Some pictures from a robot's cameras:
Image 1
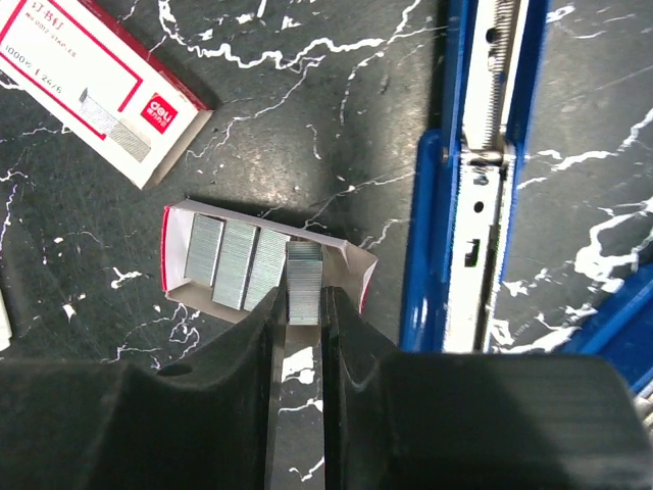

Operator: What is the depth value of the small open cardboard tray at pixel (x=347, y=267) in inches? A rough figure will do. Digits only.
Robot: 6
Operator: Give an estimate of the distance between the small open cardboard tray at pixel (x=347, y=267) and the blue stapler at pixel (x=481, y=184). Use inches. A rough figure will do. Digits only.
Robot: 2
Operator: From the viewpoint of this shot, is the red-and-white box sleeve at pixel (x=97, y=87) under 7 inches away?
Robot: Yes
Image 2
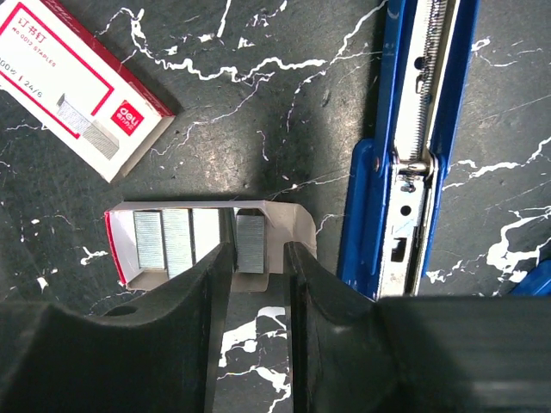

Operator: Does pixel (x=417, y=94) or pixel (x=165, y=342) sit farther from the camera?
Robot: pixel (x=417, y=94)
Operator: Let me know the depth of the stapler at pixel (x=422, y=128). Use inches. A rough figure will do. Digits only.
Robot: 5
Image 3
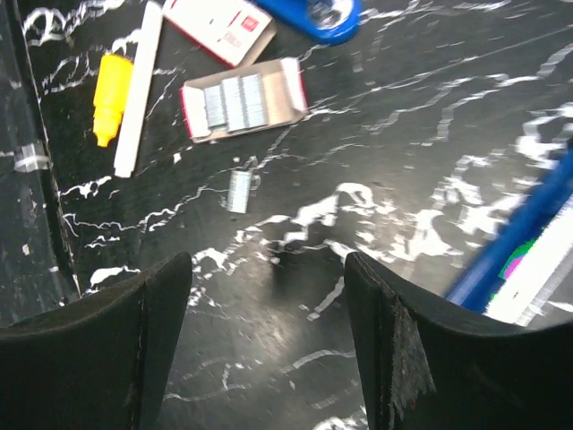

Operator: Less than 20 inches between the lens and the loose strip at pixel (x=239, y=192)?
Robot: Yes
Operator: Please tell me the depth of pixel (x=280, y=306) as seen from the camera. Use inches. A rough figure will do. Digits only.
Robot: 9
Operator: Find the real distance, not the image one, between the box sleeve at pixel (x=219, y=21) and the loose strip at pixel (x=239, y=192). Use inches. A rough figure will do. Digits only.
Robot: 4
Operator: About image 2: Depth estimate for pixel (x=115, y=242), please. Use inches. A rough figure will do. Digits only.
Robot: 6
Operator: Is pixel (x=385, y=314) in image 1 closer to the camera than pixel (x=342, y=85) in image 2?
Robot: No
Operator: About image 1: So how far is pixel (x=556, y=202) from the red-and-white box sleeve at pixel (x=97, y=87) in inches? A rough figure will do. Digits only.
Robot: 7
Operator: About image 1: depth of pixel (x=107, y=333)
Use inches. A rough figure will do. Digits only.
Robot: 7
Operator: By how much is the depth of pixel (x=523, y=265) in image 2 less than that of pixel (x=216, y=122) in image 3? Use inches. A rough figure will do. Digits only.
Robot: 3
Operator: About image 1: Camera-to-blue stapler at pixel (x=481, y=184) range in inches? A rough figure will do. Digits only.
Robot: 5
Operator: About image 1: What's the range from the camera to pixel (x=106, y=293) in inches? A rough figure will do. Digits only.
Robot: 7
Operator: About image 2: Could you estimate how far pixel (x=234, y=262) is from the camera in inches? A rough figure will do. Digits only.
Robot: 6
